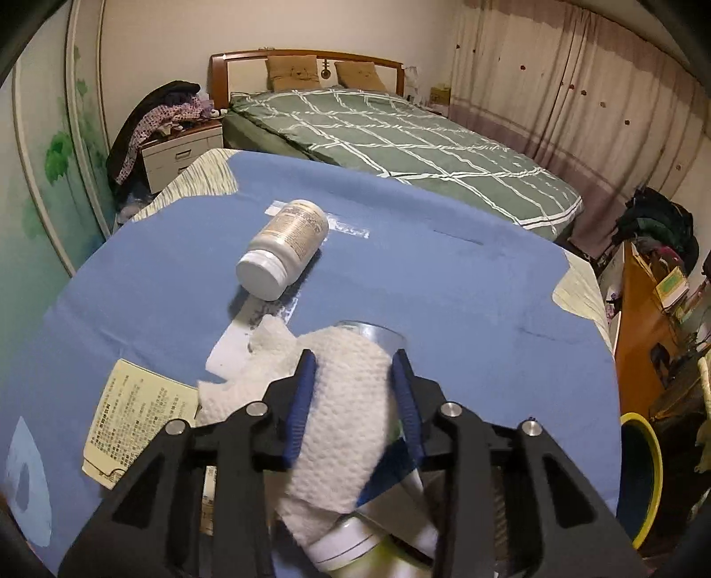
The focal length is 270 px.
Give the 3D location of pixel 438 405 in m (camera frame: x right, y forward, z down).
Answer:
(0.027, 0.079, 0.036)

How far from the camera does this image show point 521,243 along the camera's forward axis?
0.289 m

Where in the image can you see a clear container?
(382,336)

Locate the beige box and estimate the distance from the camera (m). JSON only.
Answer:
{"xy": [133, 418], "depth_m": 0.099}

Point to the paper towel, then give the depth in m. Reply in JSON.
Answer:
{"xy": [342, 400], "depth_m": 0.101}

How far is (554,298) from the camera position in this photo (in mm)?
247

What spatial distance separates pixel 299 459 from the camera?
0.084 meters

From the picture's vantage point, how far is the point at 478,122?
7.717 ft

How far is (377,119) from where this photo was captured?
58.45 inches

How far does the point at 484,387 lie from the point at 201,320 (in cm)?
21.8

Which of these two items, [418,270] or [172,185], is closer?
[418,270]

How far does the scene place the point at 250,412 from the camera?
0.072 metres

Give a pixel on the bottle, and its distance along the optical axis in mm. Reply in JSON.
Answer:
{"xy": [285, 249], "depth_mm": 189}

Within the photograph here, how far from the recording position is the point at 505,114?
81.58 inches

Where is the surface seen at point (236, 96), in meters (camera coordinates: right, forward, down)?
(-0.869, 1.526, -1.458)

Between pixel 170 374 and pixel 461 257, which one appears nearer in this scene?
pixel 170 374

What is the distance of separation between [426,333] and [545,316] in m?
0.143

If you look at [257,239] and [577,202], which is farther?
[577,202]

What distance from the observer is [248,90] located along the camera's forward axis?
5.169 feet

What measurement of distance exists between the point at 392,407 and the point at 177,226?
28.7cm

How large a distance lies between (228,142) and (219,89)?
0.520 m
